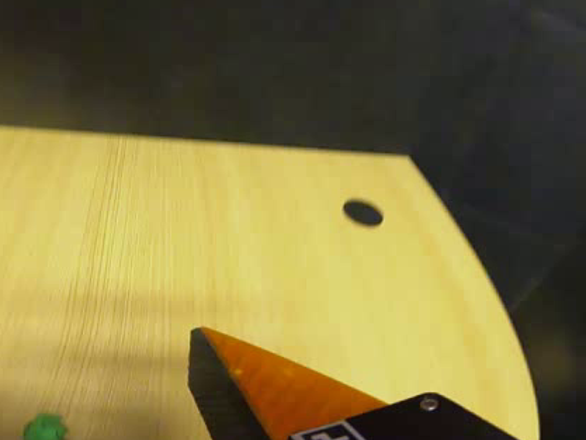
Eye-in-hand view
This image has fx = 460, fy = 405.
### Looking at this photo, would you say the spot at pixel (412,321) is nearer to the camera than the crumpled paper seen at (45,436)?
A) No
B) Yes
A

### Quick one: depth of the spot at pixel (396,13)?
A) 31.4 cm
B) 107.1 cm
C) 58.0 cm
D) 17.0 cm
C

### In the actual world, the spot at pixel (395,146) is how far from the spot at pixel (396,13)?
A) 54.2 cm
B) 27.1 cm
B

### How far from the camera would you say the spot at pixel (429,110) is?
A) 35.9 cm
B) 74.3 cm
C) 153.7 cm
B

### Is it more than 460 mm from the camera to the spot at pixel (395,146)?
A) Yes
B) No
A

